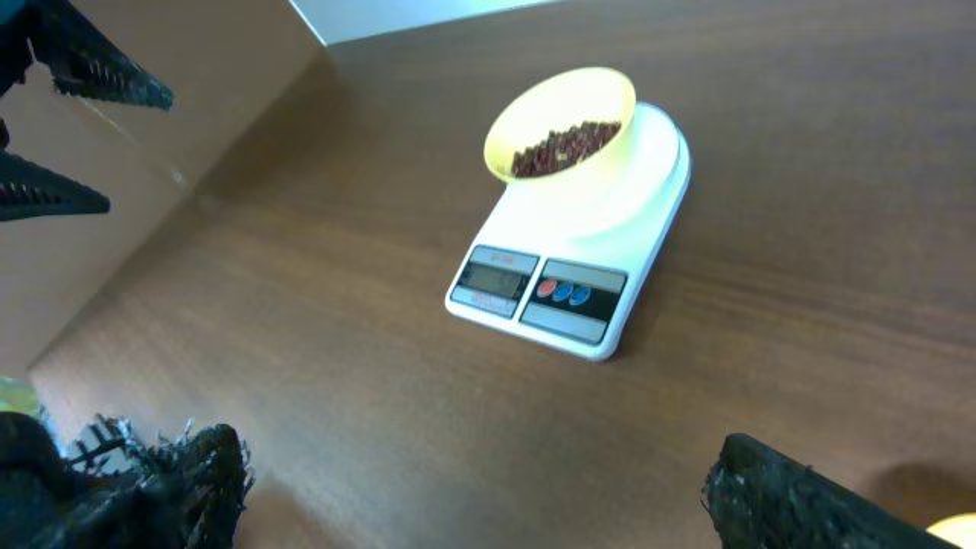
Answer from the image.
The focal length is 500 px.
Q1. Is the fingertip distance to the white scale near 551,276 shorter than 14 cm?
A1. No.

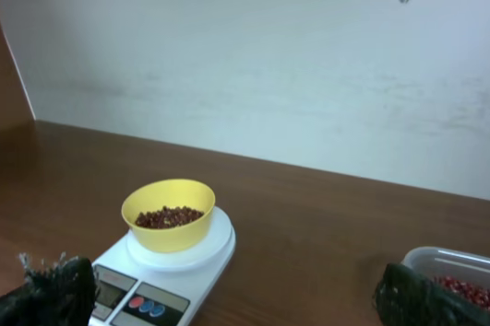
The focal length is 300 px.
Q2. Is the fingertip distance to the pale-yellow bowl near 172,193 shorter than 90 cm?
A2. Yes.

